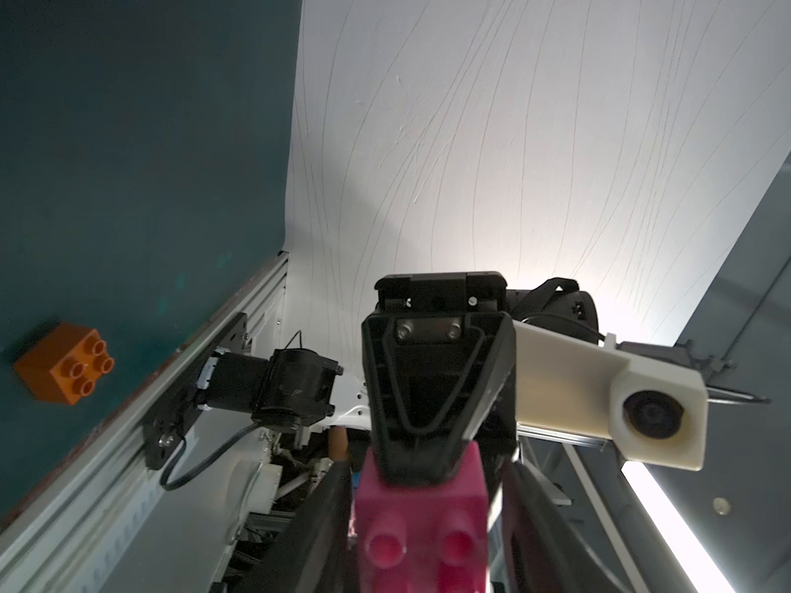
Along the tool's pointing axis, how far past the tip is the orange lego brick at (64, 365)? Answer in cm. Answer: 8.8
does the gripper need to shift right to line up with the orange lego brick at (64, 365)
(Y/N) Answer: N
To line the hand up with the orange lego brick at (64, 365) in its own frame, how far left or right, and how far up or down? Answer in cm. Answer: 21.0 to the left; 3.5 down
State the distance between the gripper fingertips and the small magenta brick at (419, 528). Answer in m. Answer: 0.015
